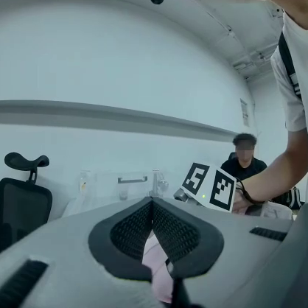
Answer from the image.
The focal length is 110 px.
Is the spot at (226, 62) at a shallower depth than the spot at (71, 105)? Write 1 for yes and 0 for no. 0
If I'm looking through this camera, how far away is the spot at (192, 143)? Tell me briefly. 128.6 cm from the camera.
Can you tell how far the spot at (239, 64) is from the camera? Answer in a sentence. That's 150.9 cm.
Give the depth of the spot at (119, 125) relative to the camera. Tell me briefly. About 91.1 cm from the camera.
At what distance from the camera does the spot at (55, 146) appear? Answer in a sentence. It's roughly 69.2 cm from the lens.
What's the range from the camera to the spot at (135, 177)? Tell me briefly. About 62.6 cm.
